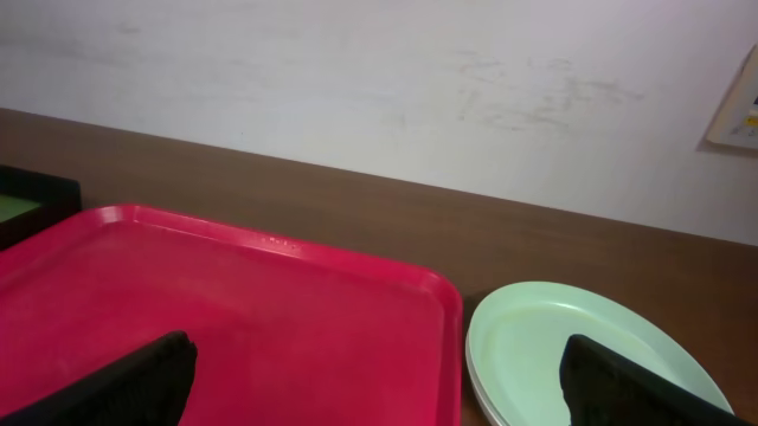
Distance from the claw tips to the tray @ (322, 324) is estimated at 24.9 cm.
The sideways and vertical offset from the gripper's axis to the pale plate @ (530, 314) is 14.2 cm right and 16.3 cm down.
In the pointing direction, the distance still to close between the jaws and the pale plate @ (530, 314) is 21.3 cm.
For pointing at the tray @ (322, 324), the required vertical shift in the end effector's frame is down.
